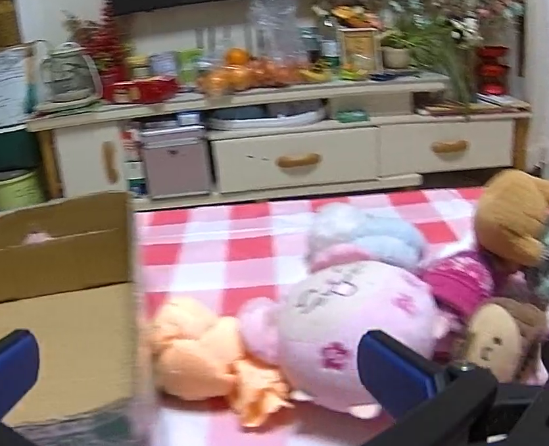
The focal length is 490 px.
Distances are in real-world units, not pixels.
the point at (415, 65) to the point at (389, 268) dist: 4.6 ft
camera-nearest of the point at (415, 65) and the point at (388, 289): The point at (388, 289)
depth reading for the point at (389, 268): 1.0 ft
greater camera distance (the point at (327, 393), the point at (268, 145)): The point at (268, 145)
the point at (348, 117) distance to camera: 4.8 ft
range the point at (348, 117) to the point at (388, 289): 4.1 ft
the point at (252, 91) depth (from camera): 4.6 ft
